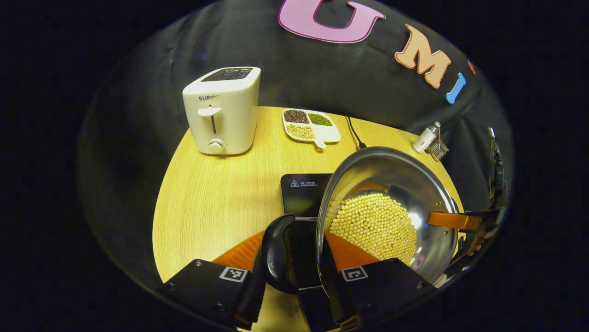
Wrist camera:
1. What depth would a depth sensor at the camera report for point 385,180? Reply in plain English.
Roughly 20.3 centimetres.
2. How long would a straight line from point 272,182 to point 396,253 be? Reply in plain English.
Estimated: 25.1 centimetres.
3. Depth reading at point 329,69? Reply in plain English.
Approximately 33.3 centimetres.
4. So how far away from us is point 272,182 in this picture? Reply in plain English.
Around 25.2 centimetres.
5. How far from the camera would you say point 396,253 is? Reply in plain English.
Looks like 14.6 centimetres.
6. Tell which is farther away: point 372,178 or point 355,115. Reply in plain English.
Point 355,115 sits farther back.
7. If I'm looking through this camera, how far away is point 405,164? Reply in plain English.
Somewhere near 18.0 centimetres.
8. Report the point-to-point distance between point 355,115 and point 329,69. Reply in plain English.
Approximately 22.9 centimetres.
